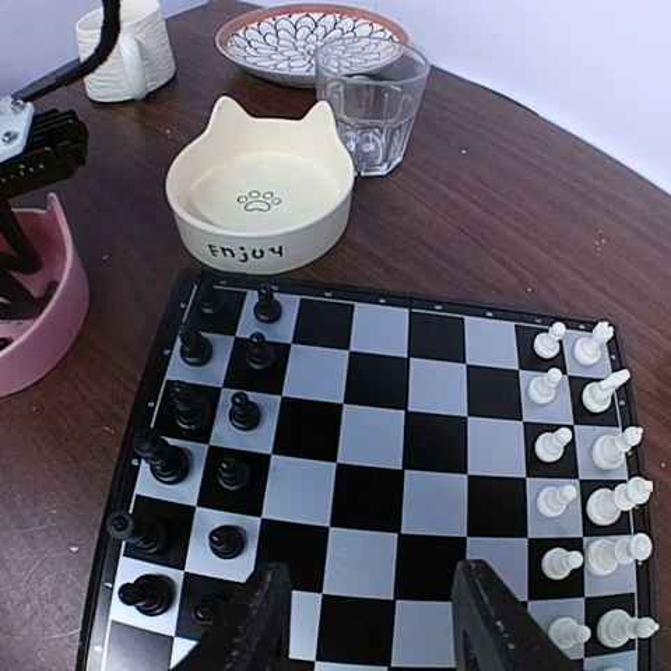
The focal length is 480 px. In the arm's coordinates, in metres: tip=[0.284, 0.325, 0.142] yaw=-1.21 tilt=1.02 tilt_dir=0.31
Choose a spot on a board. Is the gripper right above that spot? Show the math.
Board: at (393, 464)
Spot straight below the gripper: (351, 603)
Error right in the image ≈ 0.020 m
Error up in the image ≈ 0.067 m
Image right, in the arm's axes = (cos(yaw), sin(yaw)) = (cos(-1.21), sin(-1.21)) = (0.353, -0.936)
Image up, in the arm's axes = (-sin(yaw), cos(yaw)) = (0.936, 0.353)
Move = error right · image right + error up · image up = 0.020 · (0.353, -0.936) + 0.067 · (0.936, 0.353) = (0.070, 0.005) m
Goal = tip + move = (0.284, 0.325) + (0.070, 0.005) = (0.354, 0.330) m
Distance to move = √(0.070² + 0.005²) = 0.070 m
Lined up (within 0.02 m)? 0.070 ≥ 0.02, so no
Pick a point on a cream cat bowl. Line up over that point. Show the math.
Cream cat bowl: at (260, 188)
Spot straight below the gripper: (351, 603)
Error right in the image ≈ -0.068 m
Error up in the image ≈ 0.266 m
Image right, in the arm's axes = (cos(yaw), sin(yaw)) = (cos(-1.21), sin(-1.21)) = (0.353, -0.936)
Image up, in the arm's axes = (-sin(yaw), cos(yaw)) = (0.936, 0.353)
Move = error right · image right + error up · image up = -0.068 · (0.353, -0.936) + 0.266 · (0.936, 0.353) = (0.225, 0.158) m
Goal = tip + move = (0.284, 0.325) + (0.225, 0.158) = (0.509, 0.483) m
Distance to move = √(0.225² + 0.158²) = 0.275 m
Already lined up (within 0.02 m)? 0.275 ≥ 0.02, so no
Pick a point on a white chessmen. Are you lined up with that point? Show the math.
White chessmen: at (611, 450)
Spot straight below the gripper: (351, 603)
Error right in the image ≈ 0.138 m
Error up in the image ≈ 0.068 m
Image right, in the arm's axes = (cos(yaw), sin(yaw)) = (cos(-1.21), sin(-1.21)) = (0.353, -0.936)
Image up, in the arm's axes = (-sin(yaw), cos(yaw)) = (0.936, 0.353)
Move = error right · image right + error up · image up = 0.138 · (0.353, -0.936) + 0.068 · (0.936, 0.353) = (0.112, -0.105) m
Goal = tip + move = (0.284, 0.325) + (0.112, -0.105) = (0.396, 0.220) m
Distance to move = √(0.112² + (-0.105)²) = 0.154 m
Lined up (within 0.02 m)? 0.154 ≥ 0.02, so no
